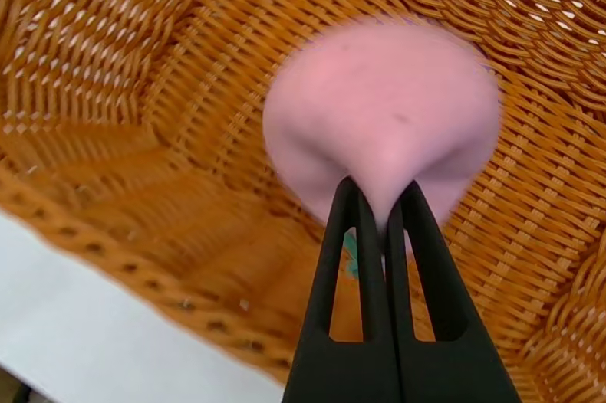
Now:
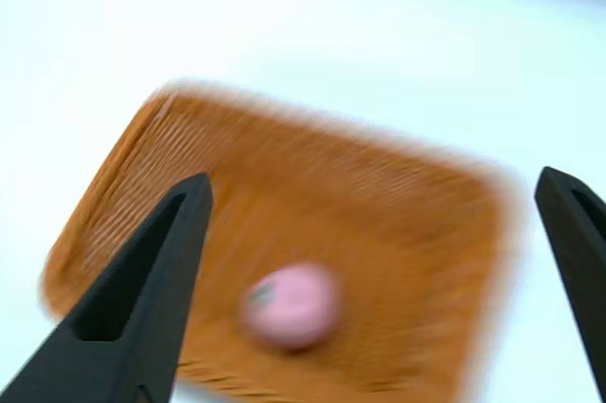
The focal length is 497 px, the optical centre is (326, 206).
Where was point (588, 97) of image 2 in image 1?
out of view
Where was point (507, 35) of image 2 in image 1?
out of view
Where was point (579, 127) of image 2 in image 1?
out of view
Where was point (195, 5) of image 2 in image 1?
out of view
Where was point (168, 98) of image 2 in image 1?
out of view
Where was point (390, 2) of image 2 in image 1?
out of view
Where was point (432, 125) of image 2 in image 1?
out of view
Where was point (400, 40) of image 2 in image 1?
out of view
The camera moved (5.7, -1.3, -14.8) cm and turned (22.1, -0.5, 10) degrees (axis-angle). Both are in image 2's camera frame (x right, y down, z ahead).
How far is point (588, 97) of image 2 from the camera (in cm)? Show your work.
In image 1: out of view, so can't triangulate
Depth ≈ 42.9 cm
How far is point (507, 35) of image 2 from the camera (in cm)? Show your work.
In image 1: out of view, so can't triangulate
Depth ≈ 47.1 cm
